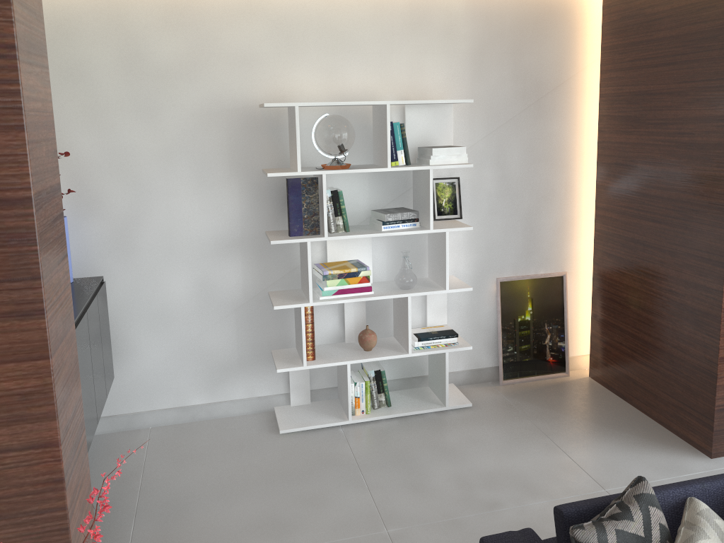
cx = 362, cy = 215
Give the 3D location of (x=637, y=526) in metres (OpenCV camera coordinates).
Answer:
(0.74, 0.84, 1.68)

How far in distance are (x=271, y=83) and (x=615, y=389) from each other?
110 inches

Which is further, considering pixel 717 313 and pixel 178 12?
pixel 178 12

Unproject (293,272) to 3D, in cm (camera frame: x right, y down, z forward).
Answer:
(-41, 33, 367)

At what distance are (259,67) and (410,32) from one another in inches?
35.3

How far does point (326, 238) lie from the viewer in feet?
11.0

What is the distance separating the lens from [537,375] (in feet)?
13.5

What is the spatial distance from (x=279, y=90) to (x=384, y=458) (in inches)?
80.7

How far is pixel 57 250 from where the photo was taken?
2.05 ft

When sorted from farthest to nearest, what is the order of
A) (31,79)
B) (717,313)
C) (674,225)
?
(674,225) → (717,313) → (31,79)

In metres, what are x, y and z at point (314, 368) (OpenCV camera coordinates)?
(-0.29, 0.93, 3.79)

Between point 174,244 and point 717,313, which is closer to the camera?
point 717,313

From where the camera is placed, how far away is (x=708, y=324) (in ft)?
10.2

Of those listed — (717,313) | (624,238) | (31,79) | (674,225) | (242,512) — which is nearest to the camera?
(31,79)

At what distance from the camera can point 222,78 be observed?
134 inches

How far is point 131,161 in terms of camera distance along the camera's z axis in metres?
3.36

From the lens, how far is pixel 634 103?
139 inches

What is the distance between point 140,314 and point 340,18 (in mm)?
2005

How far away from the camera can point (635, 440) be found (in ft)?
10.9

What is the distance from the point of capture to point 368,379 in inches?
143

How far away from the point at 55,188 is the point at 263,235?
9.76 ft

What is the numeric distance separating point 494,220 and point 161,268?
202 cm

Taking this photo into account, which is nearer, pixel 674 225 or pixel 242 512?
pixel 242 512
